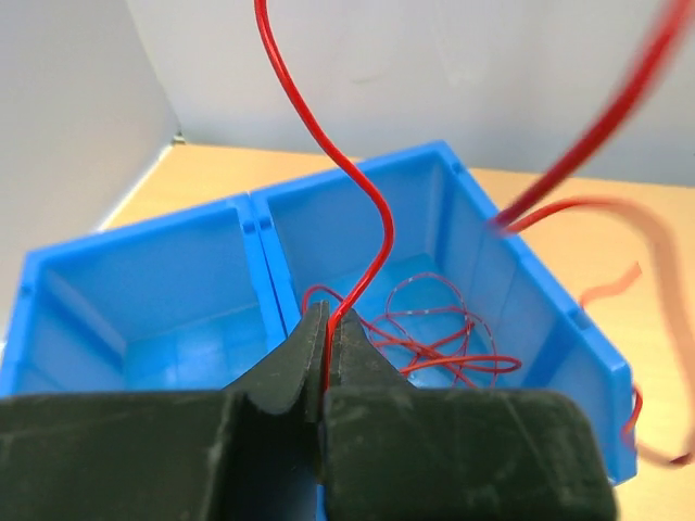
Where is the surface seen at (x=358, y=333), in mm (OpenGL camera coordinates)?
(2, -18, -113)

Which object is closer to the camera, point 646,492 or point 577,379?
point 577,379

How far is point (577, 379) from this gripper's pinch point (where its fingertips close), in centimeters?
15.4

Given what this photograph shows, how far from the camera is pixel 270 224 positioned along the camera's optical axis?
0.278m

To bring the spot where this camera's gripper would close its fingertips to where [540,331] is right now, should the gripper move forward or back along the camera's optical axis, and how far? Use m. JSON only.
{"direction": "forward", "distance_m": 0.097}

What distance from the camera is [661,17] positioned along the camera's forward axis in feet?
1.171

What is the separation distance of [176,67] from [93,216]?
20.1 centimetres

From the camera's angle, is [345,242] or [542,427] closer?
[542,427]

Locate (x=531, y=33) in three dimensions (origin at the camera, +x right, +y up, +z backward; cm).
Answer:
(16.7, 21.5, -38.7)

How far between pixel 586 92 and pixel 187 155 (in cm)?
45.4

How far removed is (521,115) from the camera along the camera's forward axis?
44.8cm

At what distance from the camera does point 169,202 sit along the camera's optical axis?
0.474 metres

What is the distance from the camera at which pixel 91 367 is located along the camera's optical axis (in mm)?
293

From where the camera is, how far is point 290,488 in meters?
0.063

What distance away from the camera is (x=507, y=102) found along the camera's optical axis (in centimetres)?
44.2

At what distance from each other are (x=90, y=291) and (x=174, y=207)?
0.613 ft

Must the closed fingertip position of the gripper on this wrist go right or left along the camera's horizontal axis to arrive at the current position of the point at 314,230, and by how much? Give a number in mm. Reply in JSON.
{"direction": "left", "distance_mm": 22}

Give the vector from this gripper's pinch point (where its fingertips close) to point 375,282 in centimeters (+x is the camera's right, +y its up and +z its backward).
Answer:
(2.8, 0.2, -22.7)

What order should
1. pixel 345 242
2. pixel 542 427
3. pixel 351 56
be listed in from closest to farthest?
pixel 542 427
pixel 345 242
pixel 351 56

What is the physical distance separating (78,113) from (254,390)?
45.4 centimetres

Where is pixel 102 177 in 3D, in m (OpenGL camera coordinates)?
(-0.268, 0.096, -0.455)

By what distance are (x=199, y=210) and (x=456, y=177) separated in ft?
0.589

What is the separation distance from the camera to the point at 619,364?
0.199 m

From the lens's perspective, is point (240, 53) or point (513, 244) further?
point (240, 53)

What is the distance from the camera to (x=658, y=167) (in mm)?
455

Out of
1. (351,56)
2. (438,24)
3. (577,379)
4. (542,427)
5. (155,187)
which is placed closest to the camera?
(542,427)

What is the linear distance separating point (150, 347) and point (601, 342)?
32.2 centimetres
